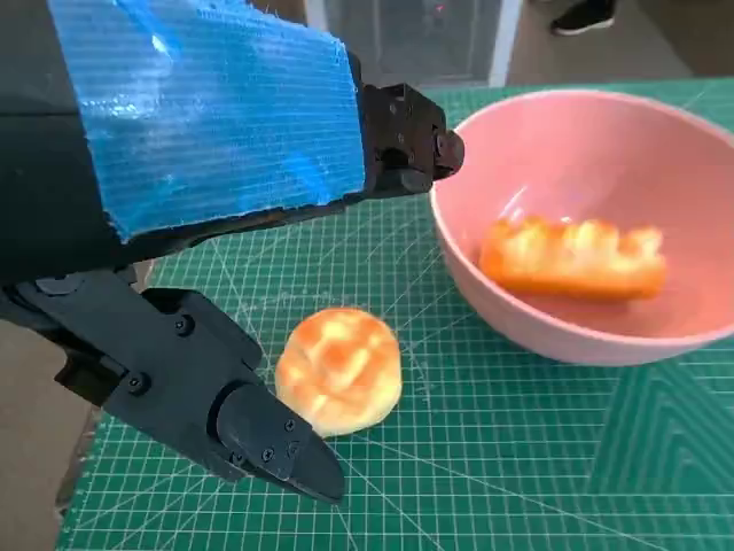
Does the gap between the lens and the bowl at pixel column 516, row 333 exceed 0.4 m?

Nope

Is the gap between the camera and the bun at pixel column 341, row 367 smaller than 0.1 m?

Nope

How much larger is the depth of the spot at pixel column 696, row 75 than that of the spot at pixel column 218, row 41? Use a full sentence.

Measured from the camera, the spot at pixel column 696, row 75 sits behind the spot at pixel column 218, row 41 by 1.584 m.

